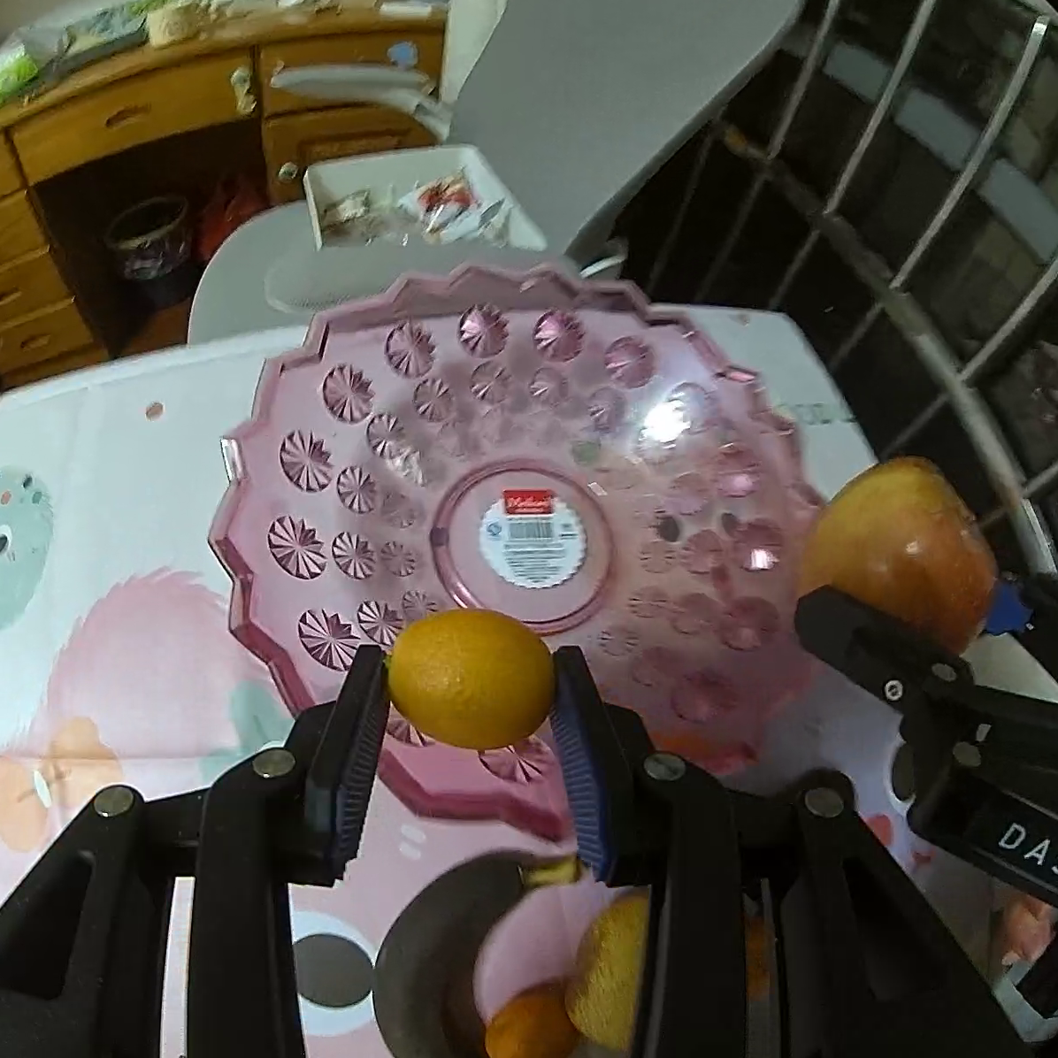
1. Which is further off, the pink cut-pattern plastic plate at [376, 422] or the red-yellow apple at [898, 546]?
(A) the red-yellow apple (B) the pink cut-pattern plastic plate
(B)
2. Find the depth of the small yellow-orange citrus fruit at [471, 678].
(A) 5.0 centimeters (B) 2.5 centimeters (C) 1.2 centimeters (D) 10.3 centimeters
(D)
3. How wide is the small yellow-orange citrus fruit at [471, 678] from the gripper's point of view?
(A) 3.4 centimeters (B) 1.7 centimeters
(A)
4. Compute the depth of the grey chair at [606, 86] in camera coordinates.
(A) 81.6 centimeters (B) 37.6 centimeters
(B)
